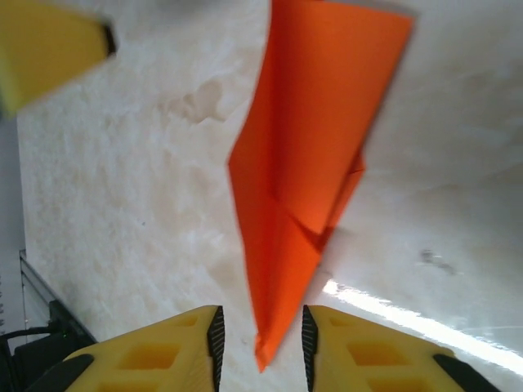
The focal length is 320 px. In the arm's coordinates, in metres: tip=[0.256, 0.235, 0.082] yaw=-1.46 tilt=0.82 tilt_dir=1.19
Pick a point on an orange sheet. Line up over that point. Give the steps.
Orange sheet: pixel (333, 53)
Spot straight below the gripper: (371, 265)
Offset right in the picture ≈ -0.018 m
Offset up in the picture ≈ 0.095 m
Picture right, in the arm's axes = (cos(yaw), sin(yaw)) = (cos(-1.46), sin(-1.46)) = (0.111, -0.994)
Picture up, in the arm's axes = (-sin(yaw), cos(yaw)) = (0.994, 0.111)
Move = offset right · picture right + offset up · picture up = -0.018 · (0.111, -0.994) + 0.095 · (0.994, 0.111) = (0.092, 0.028) m
Target = tip + move = (0.256, 0.235) + (0.092, 0.028) = (0.348, 0.263) m
Distance to move = √(0.092² + 0.028²) = 0.096 m
Lined up before moving (within 0.02 m)? 0.096 ≥ 0.02, so no
